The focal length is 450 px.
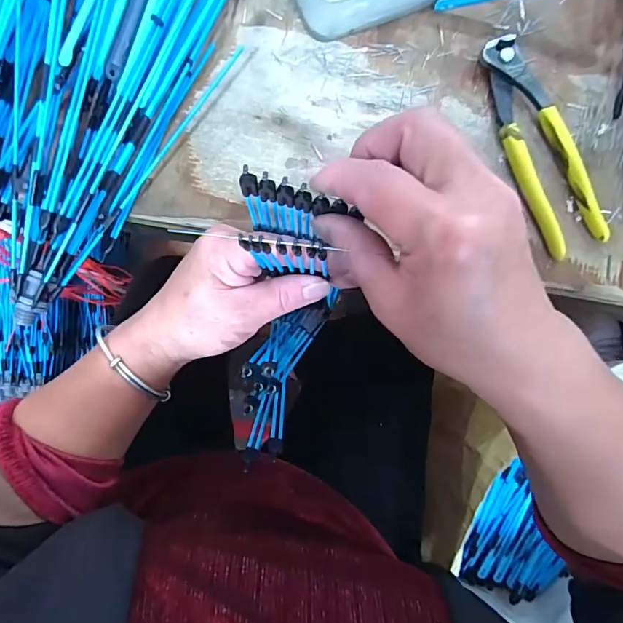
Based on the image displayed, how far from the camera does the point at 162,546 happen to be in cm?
20.2

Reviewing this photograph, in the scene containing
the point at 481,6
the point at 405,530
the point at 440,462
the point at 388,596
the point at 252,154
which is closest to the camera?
the point at 388,596

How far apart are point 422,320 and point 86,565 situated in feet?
0.57

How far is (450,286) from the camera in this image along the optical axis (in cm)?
16.2

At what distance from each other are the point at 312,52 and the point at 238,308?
223mm

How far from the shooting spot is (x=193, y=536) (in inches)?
8.60

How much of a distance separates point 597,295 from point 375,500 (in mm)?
263

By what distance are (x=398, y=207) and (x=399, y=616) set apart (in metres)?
0.17

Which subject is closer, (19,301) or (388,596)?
(388,596)

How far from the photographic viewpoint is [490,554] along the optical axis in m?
0.68

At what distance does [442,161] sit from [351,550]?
199 millimetres

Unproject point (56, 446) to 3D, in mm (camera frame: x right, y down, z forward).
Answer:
(-146, 77, 240)

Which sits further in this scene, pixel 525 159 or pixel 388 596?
pixel 525 159

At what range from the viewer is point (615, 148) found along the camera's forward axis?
37.4cm

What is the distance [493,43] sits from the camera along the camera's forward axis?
0.35 meters

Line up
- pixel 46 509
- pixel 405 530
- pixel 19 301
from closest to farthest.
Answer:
pixel 46 509 < pixel 19 301 < pixel 405 530

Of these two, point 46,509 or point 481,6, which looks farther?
point 481,6

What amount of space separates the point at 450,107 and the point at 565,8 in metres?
0.13

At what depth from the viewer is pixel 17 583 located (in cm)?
16.9

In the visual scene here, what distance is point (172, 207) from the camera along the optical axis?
1.032 ft

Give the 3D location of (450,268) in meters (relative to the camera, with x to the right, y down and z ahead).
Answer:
(0.047, -0.014, 0.159)

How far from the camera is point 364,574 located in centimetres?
21.6

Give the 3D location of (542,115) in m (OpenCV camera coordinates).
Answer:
(0.170, -0.145, 0.353)
